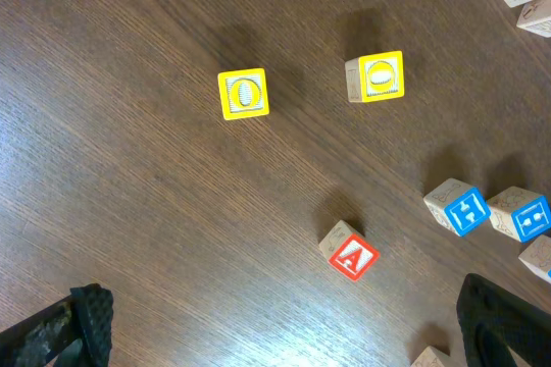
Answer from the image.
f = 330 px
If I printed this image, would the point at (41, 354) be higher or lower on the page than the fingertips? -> The point at (41, 354) is lower in the image.
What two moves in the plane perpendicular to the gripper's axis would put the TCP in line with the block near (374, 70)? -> Shift 6.7 centimetres to the right and 4.3 centimetres up.
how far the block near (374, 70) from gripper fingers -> The block near (374, 70) is 17.9 centimetres away.
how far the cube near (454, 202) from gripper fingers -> The cube near (454, 202) is 20.8 centimetres away.
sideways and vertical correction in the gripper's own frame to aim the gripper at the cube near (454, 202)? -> To line the gripper up with the cube near (454, 202) in its own frame, it should move 13.7 centimetres to the right and 5.0 centimetres down.
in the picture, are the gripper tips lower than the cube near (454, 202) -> Yes.
